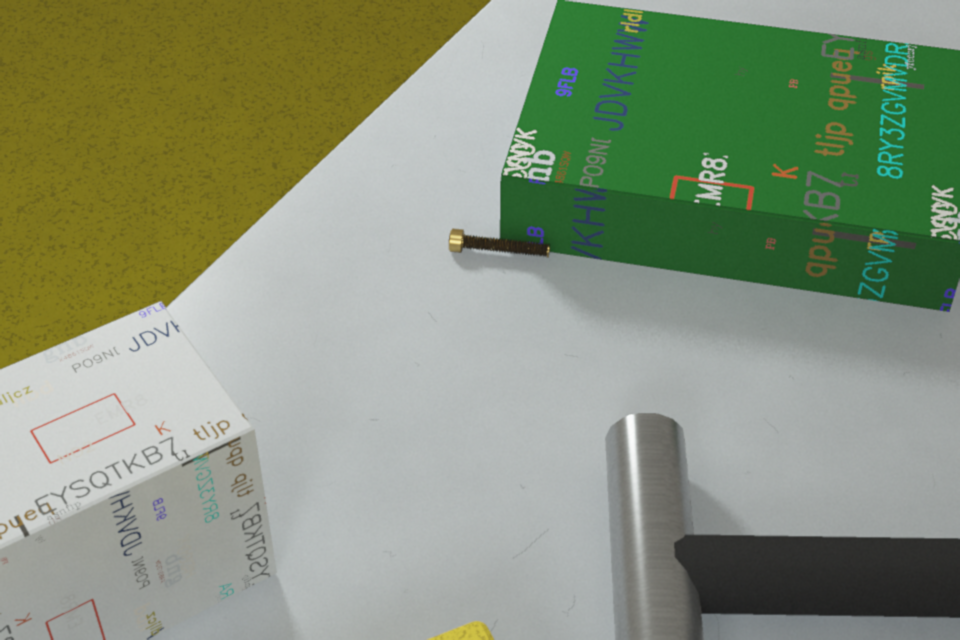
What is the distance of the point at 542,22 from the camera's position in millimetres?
727

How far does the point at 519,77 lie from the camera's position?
698 millimetres

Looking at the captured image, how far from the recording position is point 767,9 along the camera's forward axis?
735mm

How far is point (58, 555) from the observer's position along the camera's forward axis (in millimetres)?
447

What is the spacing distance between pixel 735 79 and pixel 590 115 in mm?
64

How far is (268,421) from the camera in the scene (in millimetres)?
559

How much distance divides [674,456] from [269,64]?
1643 millimetres

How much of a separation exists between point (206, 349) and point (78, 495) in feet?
0.477

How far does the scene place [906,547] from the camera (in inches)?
19.27

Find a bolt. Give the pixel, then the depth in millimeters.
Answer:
(494, 244), 614 millimeters

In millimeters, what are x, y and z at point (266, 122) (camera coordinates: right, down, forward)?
(-268, -248, 1994)

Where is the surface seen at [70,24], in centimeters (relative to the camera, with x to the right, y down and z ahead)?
(-55.3, -39.9, 214.1)

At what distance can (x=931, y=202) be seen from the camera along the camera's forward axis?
1.925 feet

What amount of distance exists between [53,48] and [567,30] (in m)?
1.579

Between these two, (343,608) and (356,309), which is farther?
(356,309)

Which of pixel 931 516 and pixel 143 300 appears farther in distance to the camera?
pixel 143 300

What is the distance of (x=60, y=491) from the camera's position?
0.444 meters

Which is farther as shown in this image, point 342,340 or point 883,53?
point 883,53
